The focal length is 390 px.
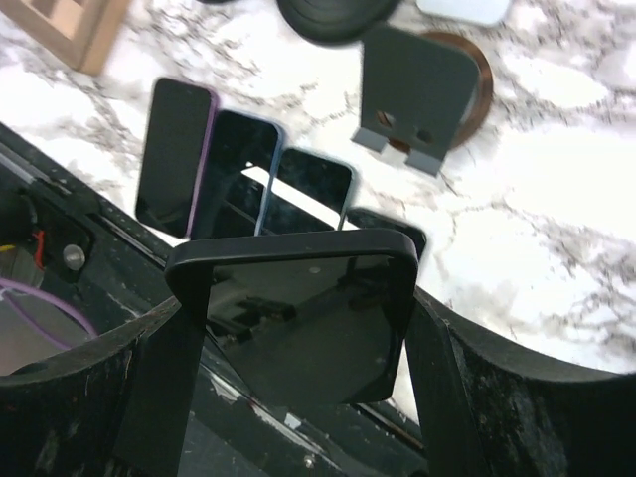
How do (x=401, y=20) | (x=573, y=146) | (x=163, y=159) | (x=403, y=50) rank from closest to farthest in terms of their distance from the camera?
(x=403, y=50)
(x=573, y=146)
(x=401, y=20)
(x=163, y=159)

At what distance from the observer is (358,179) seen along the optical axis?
0.33 meters

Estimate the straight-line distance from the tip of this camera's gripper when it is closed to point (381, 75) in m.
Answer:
0.15

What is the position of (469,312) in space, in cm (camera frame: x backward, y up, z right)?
(-32.1, -5.9, 12.3)

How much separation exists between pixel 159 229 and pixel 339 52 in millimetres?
242

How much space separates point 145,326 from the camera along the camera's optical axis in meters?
0.10

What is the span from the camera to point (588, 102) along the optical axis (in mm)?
274

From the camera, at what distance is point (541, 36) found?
0.909ft

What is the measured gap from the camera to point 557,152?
0.933 feet

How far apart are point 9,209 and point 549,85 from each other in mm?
528

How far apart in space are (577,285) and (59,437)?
13.01 inches

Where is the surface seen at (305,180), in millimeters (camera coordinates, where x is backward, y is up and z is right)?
(-337, 52, -13)

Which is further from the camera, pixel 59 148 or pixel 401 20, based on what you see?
pixel 59 148

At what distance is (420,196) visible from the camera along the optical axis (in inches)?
12.57

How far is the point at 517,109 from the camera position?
0.946 ft

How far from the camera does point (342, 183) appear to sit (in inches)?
12.89

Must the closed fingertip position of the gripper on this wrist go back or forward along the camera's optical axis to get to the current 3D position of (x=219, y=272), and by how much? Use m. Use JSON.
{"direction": "back", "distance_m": 0.044}

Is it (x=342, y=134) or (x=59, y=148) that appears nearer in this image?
(x=342, y=134)

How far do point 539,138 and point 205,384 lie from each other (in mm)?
386

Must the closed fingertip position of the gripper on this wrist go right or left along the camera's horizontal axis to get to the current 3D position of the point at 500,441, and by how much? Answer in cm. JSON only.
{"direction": "right", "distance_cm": 3.7}

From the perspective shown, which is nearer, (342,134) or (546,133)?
(546,133)

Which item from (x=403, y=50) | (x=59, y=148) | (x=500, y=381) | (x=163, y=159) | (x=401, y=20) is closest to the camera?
(x=500, y=381)

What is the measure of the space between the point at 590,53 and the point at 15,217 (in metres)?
0.56

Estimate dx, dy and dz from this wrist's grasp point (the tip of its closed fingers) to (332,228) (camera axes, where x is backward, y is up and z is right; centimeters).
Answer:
(-18.7, 3.0, 1.6)

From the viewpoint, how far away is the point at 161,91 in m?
0.37

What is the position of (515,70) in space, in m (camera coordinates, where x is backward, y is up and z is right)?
(-0.285, 0.126, 0.144)

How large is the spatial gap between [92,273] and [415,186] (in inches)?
14.49
